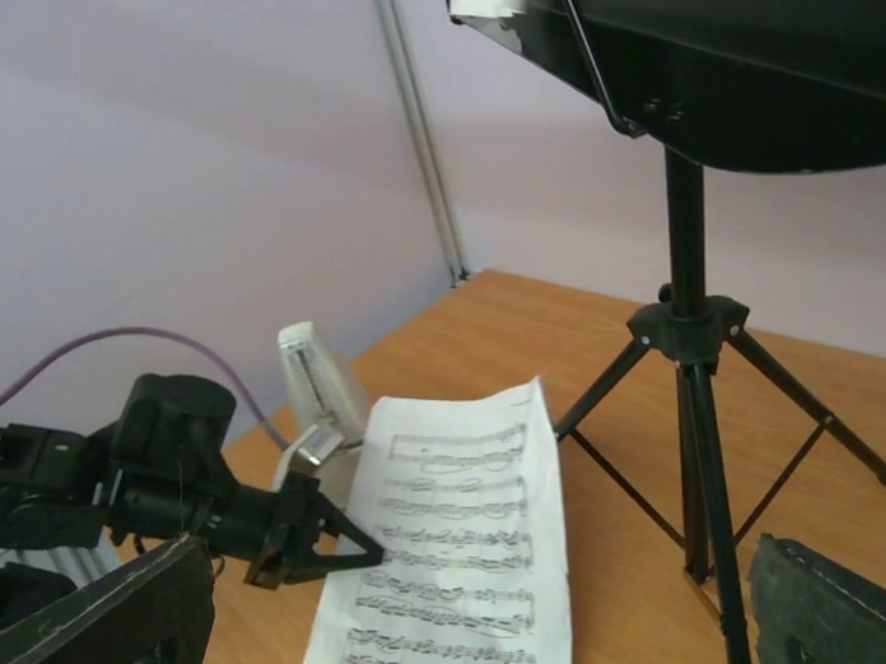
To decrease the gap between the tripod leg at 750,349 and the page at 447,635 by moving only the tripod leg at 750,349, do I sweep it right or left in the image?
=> Left.
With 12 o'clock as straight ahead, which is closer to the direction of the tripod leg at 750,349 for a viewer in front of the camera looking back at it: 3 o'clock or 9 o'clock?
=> 9 o'clock.
